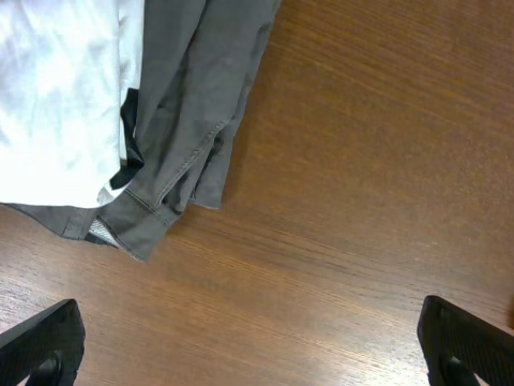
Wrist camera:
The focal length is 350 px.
Prompt: With the gripper not moving, is it right or left that the plain grey garment at (206, 36) must go in the image to align with it?
Response: Right

Prompt: Which horizontal direction in the frame leads the plain grey garment at (206, 36) to the white garment at (25, 64)?
Response: Left

